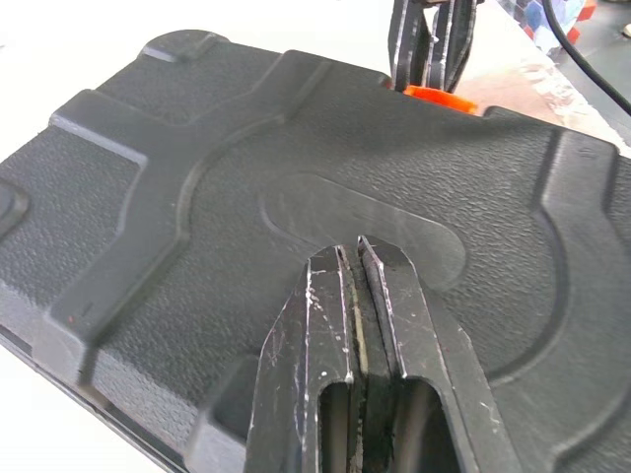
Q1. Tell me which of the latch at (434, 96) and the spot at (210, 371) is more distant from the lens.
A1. the latch at (434, 96)

